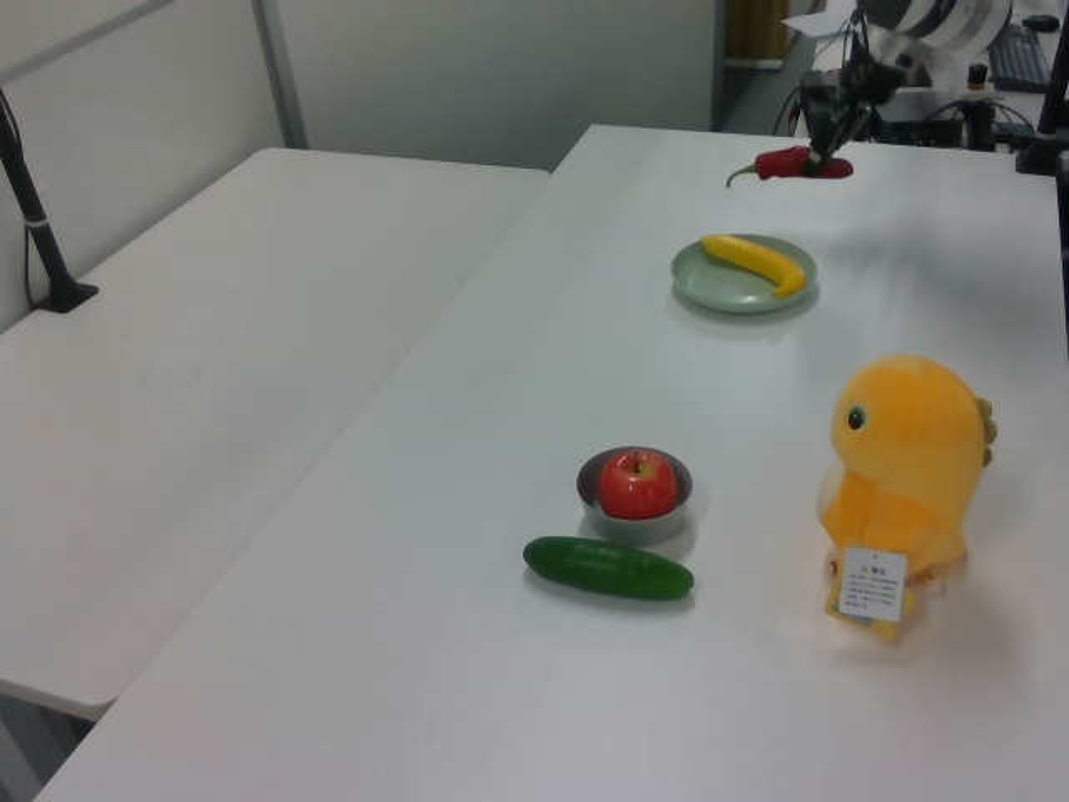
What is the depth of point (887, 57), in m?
1.292
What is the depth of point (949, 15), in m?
1.160
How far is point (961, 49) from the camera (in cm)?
120.4
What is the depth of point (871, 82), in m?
1.319
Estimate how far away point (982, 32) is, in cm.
117.8
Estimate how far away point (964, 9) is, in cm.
115.8
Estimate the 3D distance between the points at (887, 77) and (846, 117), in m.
0.070
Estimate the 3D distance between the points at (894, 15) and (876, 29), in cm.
13.6
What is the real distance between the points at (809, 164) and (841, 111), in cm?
8.9
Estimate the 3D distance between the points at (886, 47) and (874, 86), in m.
0.051
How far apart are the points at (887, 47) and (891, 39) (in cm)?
1.1
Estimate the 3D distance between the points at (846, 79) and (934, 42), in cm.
15.2
